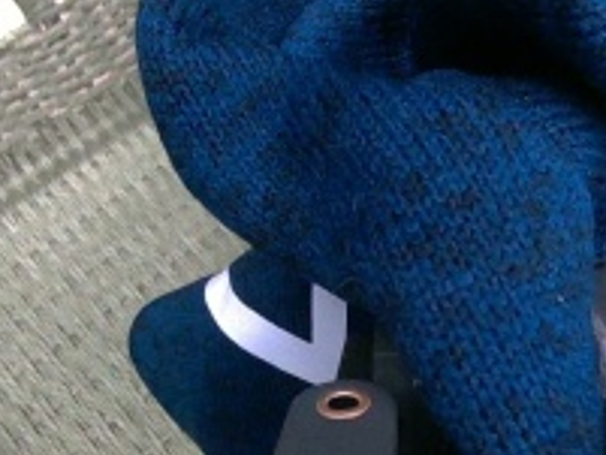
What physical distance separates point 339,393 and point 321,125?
0.04 m

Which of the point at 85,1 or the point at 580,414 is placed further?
the point at 85,1

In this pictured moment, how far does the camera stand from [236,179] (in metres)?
0.10

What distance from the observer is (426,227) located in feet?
0.26

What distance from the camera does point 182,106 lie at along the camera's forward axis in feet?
0.33

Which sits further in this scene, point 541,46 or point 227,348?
point 227,348

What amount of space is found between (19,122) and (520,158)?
373 mm

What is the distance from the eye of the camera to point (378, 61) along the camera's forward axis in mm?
96

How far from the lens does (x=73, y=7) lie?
36.3 centimetres

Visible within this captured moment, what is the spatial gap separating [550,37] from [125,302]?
1.064 feet

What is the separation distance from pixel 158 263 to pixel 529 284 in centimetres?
32.3

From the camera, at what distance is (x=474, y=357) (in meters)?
0.07

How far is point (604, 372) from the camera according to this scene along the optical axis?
72 mm

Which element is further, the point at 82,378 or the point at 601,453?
the point at 82,378

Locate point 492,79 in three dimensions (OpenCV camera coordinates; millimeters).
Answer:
(26, -21, 89)

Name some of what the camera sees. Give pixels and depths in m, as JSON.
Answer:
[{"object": "dark blue knit garment", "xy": [477, 182], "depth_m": 0.079}]

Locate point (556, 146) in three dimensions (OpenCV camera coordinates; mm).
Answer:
(33, -11, 83)

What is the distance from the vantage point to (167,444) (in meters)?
0.34
